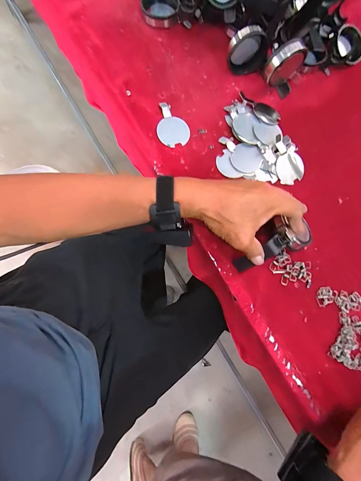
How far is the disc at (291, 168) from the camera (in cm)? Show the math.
Endpoints: (290, 152), (290, 185)
True span: about 5.8 cm
Apparent span = 185 - 152 = 33 px
Focal length: about 230 px
Distance from the camera = focal length * true span / apparent span = 230 * 5.8 / 33 = 40.4 cm
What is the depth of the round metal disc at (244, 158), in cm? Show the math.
Endpoints: (230, 158), (262, 158)
True span: about 5.6 cm
Apparent span = 262 - 230 = 32 px
Distance from the camera = focal length * true span / apparent span = 230 * 5.6 / 32 = 40.2 cm
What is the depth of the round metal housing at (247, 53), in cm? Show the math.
Endpoints: (247, 25), (247, 74)
True span: about 8.4 cm
Apparent span = 74 - 25 = 49 px
Distance from the camera = focal length * true span / apparent span = 230 * 8.4 / 49 = 39.4 cm
